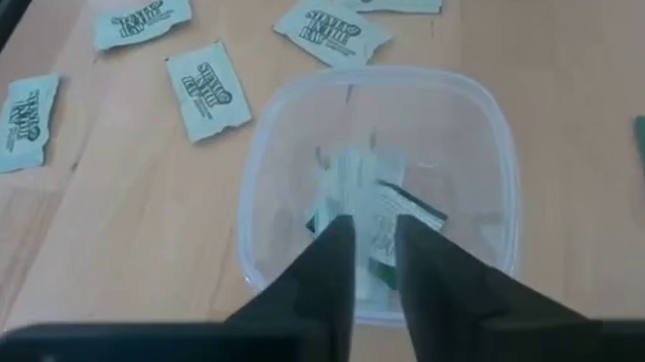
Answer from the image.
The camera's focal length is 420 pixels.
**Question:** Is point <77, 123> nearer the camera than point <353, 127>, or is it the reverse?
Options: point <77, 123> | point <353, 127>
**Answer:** point <353, 127>

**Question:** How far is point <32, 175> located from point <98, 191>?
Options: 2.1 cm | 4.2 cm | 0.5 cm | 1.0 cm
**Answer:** 4.2 cm

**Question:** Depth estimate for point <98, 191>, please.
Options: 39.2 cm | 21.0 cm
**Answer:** 21.0 cm

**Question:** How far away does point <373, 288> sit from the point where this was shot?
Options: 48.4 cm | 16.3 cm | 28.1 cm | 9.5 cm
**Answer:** 16.3 cm

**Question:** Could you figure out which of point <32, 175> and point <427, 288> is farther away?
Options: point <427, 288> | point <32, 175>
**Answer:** point <32, 175>

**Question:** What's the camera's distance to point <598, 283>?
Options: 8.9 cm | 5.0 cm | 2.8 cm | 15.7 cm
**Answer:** 15.7 cm

